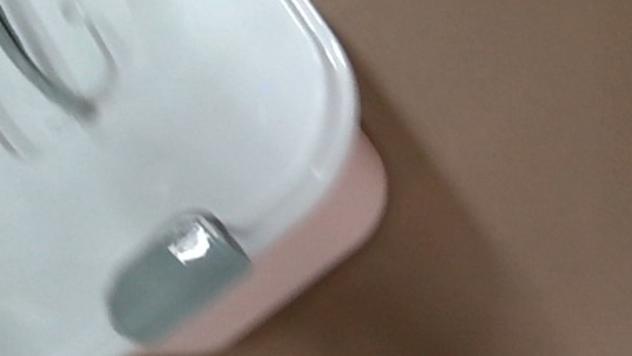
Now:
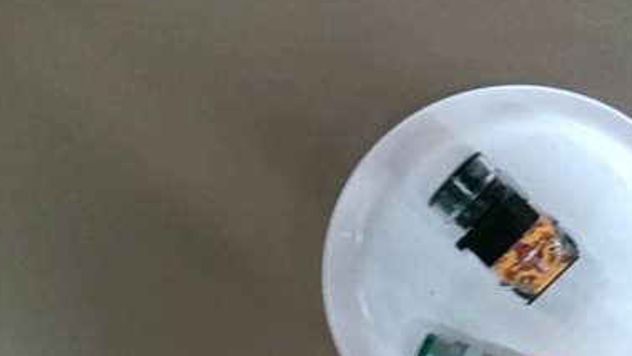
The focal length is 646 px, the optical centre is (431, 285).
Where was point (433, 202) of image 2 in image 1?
out of view
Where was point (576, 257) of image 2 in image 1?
out of view
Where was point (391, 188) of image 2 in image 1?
out of view
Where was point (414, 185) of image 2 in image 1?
out of view
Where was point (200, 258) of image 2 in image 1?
out of view
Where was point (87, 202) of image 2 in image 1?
out of view
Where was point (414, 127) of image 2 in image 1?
out of view
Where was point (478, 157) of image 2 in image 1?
out of view
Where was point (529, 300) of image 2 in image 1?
out of view
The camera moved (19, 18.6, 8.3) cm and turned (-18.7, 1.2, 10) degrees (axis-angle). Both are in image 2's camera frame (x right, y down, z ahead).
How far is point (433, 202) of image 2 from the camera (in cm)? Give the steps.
Match in image 1: out of view, so can't triangulate
Estimated depth ≈ 29.3 cm
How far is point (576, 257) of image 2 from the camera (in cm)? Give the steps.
Match in image 1: out of view, so can't triangulate
Estimated depth ≈ 28.4 cm
